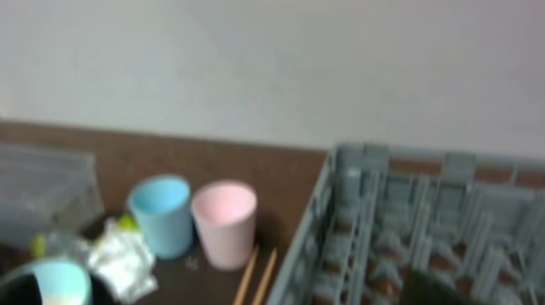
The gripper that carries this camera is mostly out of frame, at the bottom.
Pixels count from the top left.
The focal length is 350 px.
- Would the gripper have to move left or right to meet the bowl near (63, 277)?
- Left
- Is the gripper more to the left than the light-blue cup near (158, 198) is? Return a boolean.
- False
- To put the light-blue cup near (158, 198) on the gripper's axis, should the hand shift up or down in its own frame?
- Down
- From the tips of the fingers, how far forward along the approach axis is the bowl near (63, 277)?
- 24.2 centimetres
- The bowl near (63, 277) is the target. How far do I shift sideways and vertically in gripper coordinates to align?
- Left by 18.4 centimetres and down by 20.7 centimetres
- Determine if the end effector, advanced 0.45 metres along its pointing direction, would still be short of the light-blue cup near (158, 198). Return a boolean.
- False
